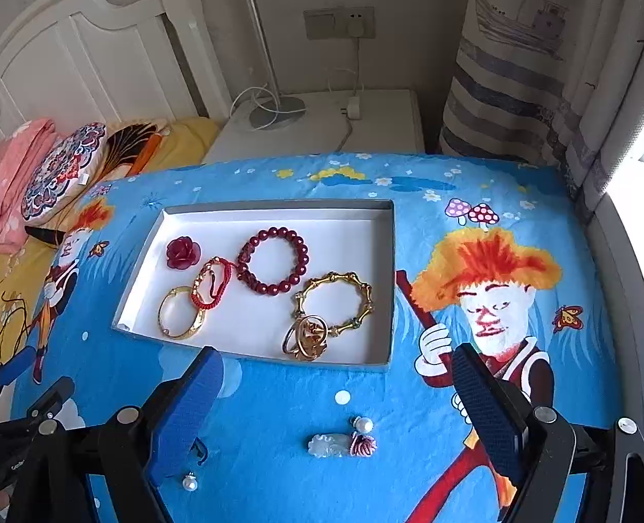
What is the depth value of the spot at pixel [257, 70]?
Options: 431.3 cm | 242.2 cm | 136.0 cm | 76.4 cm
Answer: 76.4 cm
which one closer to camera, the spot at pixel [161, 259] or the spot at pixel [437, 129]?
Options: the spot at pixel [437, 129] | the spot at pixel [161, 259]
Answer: the spot at pixel [161, 259]
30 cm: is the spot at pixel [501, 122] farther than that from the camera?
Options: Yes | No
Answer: Yes
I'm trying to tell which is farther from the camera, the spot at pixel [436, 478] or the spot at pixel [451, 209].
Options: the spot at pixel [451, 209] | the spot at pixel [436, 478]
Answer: the spot at pixel [451, 209]
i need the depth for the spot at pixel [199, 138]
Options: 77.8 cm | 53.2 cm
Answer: 77.8 cm
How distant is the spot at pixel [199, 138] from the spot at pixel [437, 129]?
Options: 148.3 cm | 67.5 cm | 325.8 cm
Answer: 67.5 cm
